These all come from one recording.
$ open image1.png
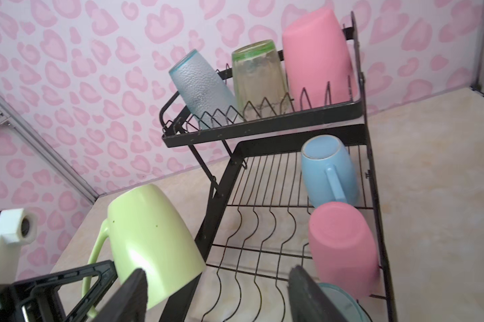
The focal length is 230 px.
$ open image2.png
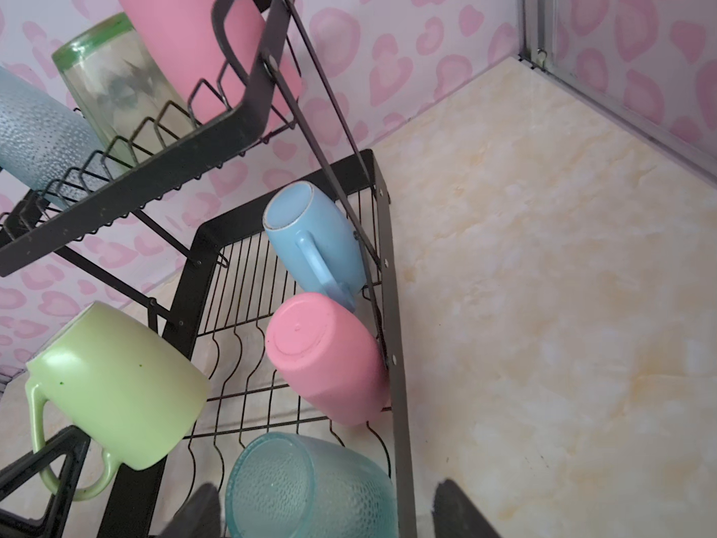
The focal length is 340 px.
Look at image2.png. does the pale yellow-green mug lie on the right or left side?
left
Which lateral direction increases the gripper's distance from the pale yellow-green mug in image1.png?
right
